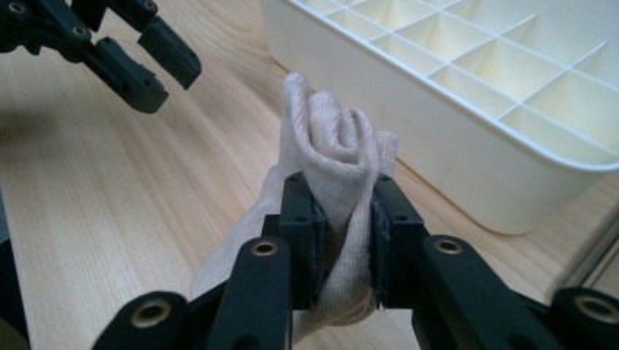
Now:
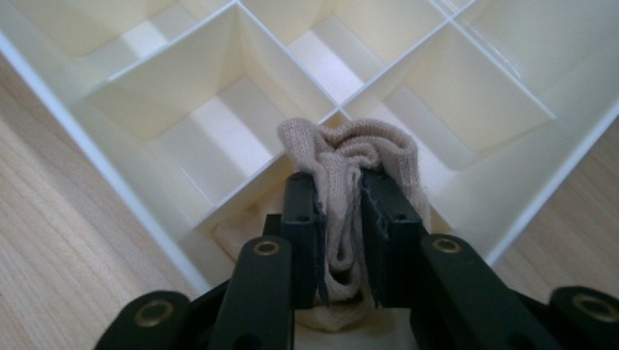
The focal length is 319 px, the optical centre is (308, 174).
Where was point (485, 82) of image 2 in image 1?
[601, 98]
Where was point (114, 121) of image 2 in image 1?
[383, 119]
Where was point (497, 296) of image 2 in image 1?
on the gripper
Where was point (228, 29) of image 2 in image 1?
[439, 78]
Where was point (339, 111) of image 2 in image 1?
[517, 107]
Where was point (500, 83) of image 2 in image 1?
[613, 96]
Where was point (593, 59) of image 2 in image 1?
out of view
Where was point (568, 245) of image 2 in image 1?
out of view
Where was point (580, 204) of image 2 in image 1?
out of view
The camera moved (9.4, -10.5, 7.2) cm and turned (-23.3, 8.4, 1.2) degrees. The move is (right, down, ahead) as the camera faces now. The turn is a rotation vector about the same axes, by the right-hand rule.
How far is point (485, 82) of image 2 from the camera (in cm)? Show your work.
Same point in image 1: (601, 98)
Lens distortion: small
Without the rotation = (601, 98) rotated by (23.3, -8.4, -1.2) degrees = (567, -49)
Parallax in y = -49 − 82 = -131 px
Pixels from centre = -49 − 174 = -223 px
Depth = (focal length × move down − pixels from centre × move ahead) ÷ parallax = (319 × (-10.5) − (-223) × 7.2) ÷ (-131) = (-3349.5 − (-1605.6)) ÷ (-131) = -1743.9 ÷ (-131) = 13.3 cm
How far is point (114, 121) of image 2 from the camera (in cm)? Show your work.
Same point in image 1: (383, 119)
Lens distortion: small
Without the rotation = (383, 119) rotated by (23.3, -8.4, -1.2) degrees = (340, -32)
Parallax in x = 340 − 114 = 226 px
Pixels from centre = 340 − 308 = 32 px
Depth = (focal length × move right − pixels from centre × move ahead) ÷ parallax = (319 × 9.4 − 32 × 7.2) ÷ 226 = (2998.6 − 230.4) ÷ 226 = 2768.2 ÷ 226 = 12.2 cm
